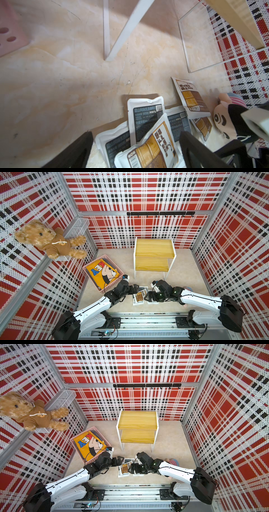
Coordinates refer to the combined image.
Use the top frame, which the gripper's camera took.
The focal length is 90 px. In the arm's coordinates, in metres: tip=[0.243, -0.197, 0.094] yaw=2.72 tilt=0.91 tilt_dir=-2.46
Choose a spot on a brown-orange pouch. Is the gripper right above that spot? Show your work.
Brown-orange pouch: at (152, 145)
Going straight down, the gripper lands at: (110, 127)
Gap right in the image ≈ 0.062 m
Gap up in the image ≈ -0.026 m
Image right, in the arm's axes = (cos(yaw), sin(yaw)) = (cos(2.72), sin(2.72)) = (-0.912, 0.409)
Image up, in the arm's axes = (-sin(yaw), cos(yaw)) = (-0.409, -0.912)
Move = gap right × image right + gap up × image up = 0.062 × (-0.912, 0.409) + (-0.026) × (-0.409, -0.912) = (-0.046, 0.049) m
Target = tip + move = (0.243, -0.197) + (-0.046, 0.049) = (0.197, -0.148) m
Length of the move = √((-0.046)² + 0.049²) = 0.067 m
Lined up (within 0.02 m)? 0.067 ≥ 0.02, so no
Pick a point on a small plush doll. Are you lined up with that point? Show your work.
Small plush doll: at (224, 116)
Going straight down, the gripper lands at: (110, 127)
Gap right in the image ≈ 0.343 m
Gap up in the image ≈ 0.016 m
Image right, in the arm's axes = (cos(yaw), sin(yaw)) = (cos(2.72), sin(2.72)) = (-0.912, 0.409)
Image up, in the arm's axes = (-sin(yaw), cos(yaw)) = (-0.409, -0.912)
Move = gap right × image right + gap up × image up = 0.343 × (-0.912, 0.409) + 0.016 × (-0.409, -0.912) = (-0.319, 0.126) m
Target = tip + move = (0.243, -0.197) + (-0.319, 0.126) = (-0.076, -0.071) m
Length of the move = √((-0.319)² + 0.126²) = 0.343 m
Lined up (within 0.02 m)? 0.343 ≥ 0.02, so no
